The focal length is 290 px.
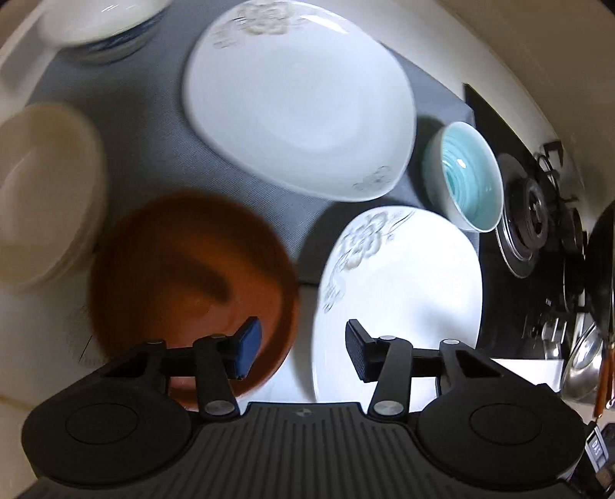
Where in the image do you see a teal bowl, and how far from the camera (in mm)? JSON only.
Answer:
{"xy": [468, 177], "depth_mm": 304}

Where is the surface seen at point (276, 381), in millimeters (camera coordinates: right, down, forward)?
(-23, 95, 208)

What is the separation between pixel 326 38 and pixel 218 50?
116mm

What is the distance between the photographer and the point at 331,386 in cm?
22.1

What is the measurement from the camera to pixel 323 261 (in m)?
0.228

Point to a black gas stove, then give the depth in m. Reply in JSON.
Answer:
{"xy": [530, 214], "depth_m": 0.339}

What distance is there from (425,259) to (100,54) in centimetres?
33.6

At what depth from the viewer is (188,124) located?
0.187m

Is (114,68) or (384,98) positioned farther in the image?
(384,98)

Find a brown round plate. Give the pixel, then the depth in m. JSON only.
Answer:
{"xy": [184, 280], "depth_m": 0.183}

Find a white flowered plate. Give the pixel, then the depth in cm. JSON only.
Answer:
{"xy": [399, 291], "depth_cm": 25.9}

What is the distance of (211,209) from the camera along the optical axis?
7.53 inches

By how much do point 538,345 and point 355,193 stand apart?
0.542 metres

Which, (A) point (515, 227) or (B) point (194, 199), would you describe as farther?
(A) point (515, 227)

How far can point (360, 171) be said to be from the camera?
22.7cm

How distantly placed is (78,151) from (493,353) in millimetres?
506

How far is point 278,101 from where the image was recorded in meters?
0.209

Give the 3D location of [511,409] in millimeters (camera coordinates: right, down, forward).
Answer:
(52, 38, 51)

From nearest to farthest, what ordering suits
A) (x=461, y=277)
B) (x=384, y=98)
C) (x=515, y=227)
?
(x=384, y=98), (x=461, y=277), (x=515, y=227)

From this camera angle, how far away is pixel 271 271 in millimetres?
206

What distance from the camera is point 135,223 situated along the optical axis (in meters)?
0.170

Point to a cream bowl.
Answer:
[42, 191]

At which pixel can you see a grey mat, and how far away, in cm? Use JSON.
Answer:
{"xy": [127, 146], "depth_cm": 16.8}
